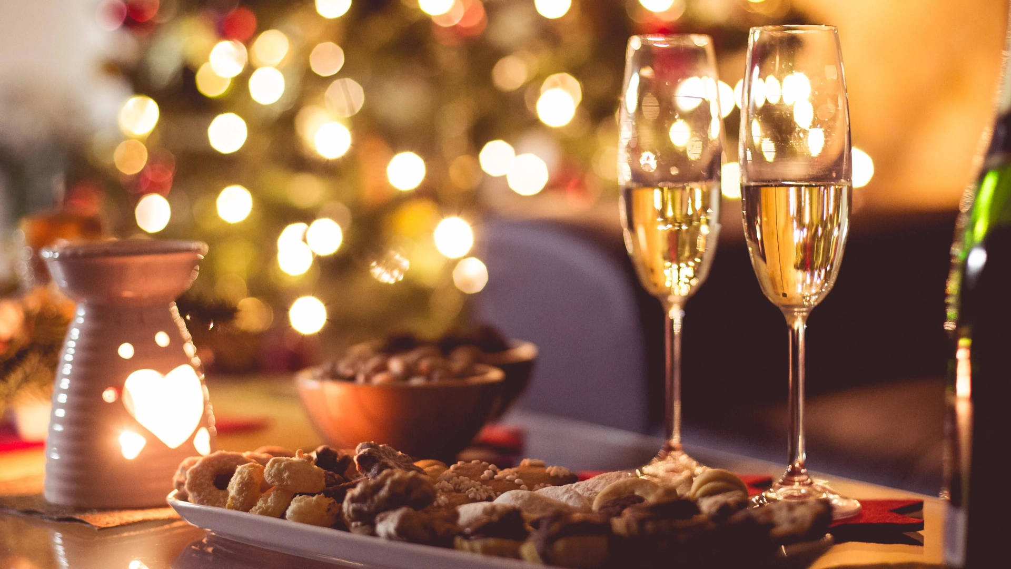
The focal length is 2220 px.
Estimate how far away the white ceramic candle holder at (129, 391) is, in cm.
108.5
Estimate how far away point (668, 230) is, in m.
1.128
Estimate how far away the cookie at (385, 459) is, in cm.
100.4
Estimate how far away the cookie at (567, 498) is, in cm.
100.2
